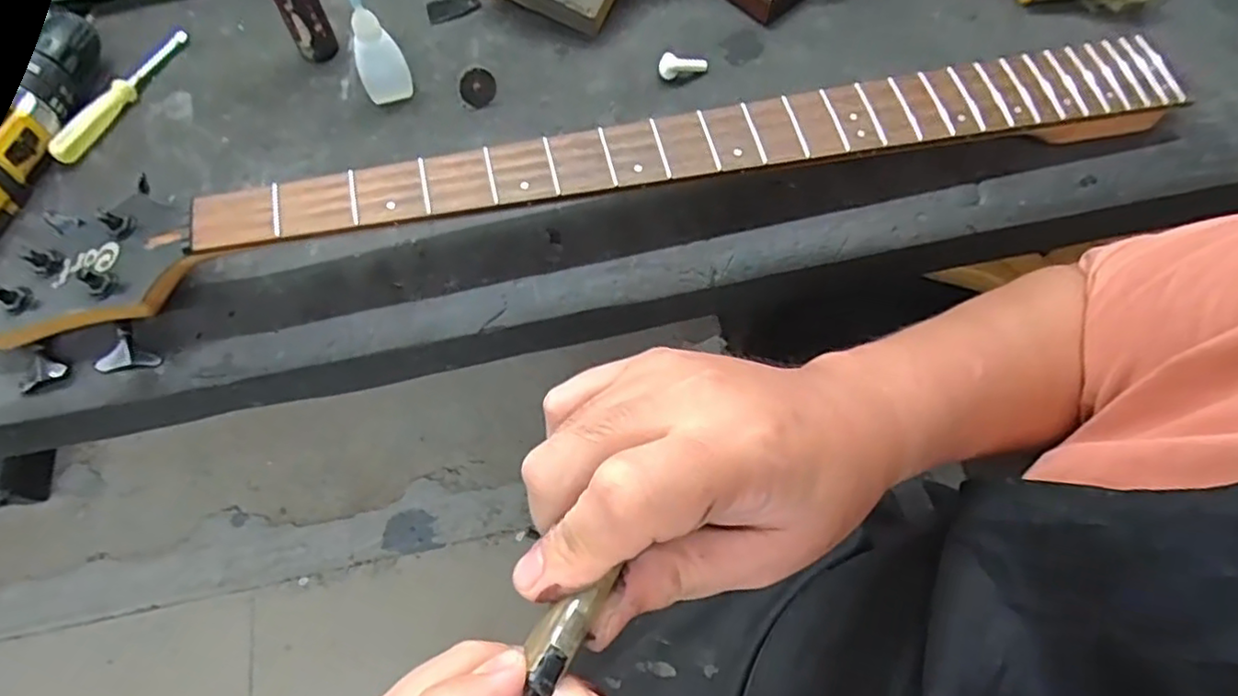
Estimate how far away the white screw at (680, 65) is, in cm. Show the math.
Edge pixels: (658, 60), (707, 71)
Real size parallel to the image plane ≈ 3.7 cm
Size in pixels = √((707 − 658)² + (71 − 60)²) = 50 px
Focal length ≈ 650 px
Depth = focal length × real size / size in pixels = 650 × 3.7 / 50 = 48.1 cm
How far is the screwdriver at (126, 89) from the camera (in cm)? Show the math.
Edge pixels: (185, 30), (54, 161)
Real size parallel to the image plane ≈ 13.9 cm
Size in pixels = √((185 − 54)² + (161 − 30)²) = 185 px
Depth = focal length × real size / size in pixels = 650 × 13.9 / 185 = 48.8 cm
